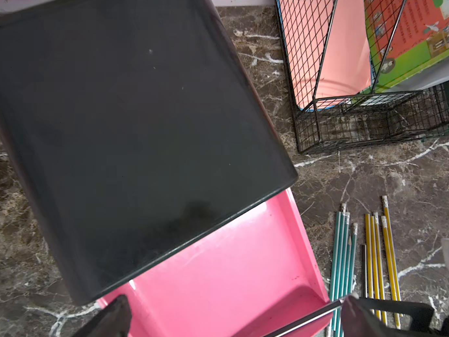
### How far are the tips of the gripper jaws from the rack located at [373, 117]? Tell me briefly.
Roughly 44.1 centimetres.

